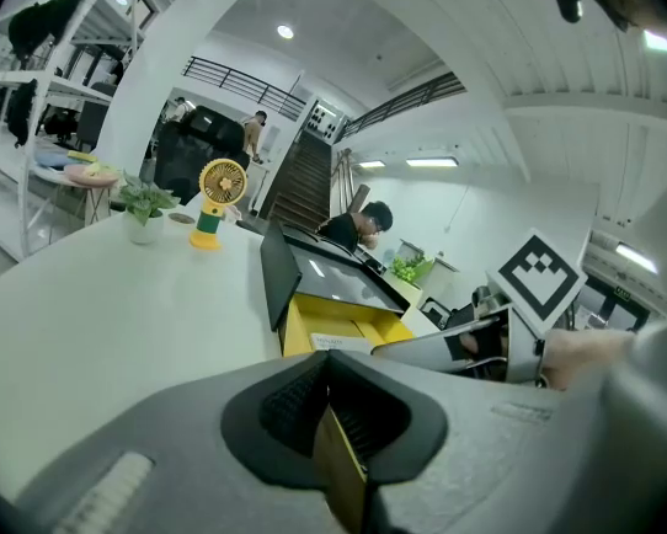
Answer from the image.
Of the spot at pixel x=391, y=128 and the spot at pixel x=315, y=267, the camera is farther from the spot at pixel x=391, y=128.
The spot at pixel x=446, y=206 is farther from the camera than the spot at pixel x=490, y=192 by 0.7m.
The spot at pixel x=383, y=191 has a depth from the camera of 4.7m.
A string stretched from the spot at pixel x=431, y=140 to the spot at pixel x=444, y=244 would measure 1.9m.
